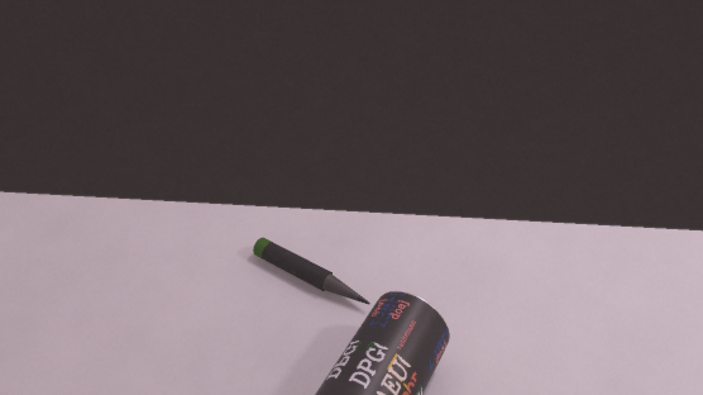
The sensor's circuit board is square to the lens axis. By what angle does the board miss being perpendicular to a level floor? 40°.
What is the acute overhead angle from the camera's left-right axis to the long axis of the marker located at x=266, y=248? 31°.
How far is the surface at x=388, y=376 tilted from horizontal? 21°.
